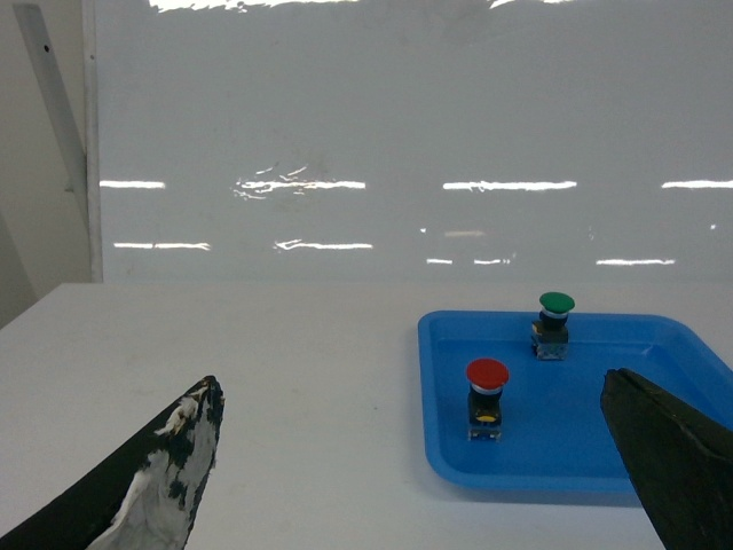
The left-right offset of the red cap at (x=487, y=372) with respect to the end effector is 9.2 cm right.
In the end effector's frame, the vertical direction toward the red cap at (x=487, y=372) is down.
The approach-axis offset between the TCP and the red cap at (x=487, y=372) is 24.1 cm.
